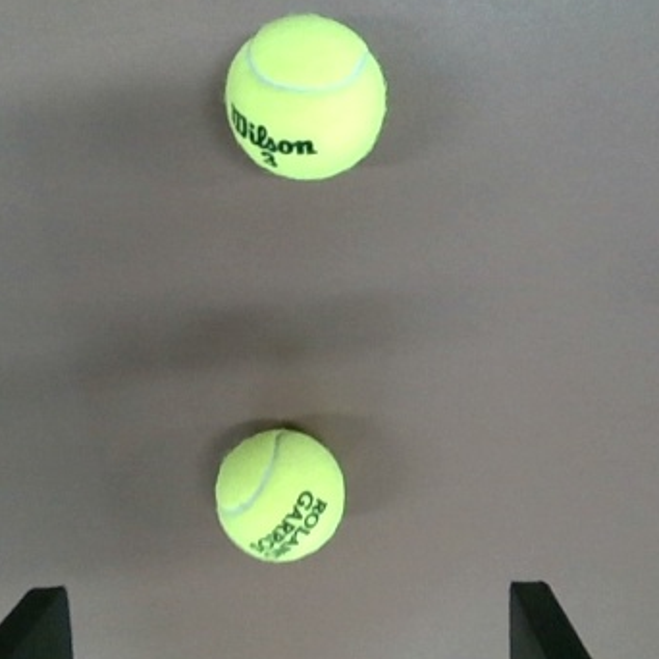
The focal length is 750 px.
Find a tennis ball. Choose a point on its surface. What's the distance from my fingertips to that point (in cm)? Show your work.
Where the fingertips would meet: at (290, 596), depth ≈ 16.4 cm
Tennis ball: at (307, 85), depth ≈ 29.0 cm
Ahead = object depth − fingertip depth = 29.0 − 16.4 = 12.6 cm
Right of the fingertips ≈ -0.2 cm
Down from the fingertips ≈ -15.3 cm
Straight-line distance = √(ahead² + right² + down²) = √(12.6² + (-0.2)² + (-15.3)²) = 19.8 cm
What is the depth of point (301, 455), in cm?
37.5
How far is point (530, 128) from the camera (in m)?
0.354
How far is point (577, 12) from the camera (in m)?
0.335
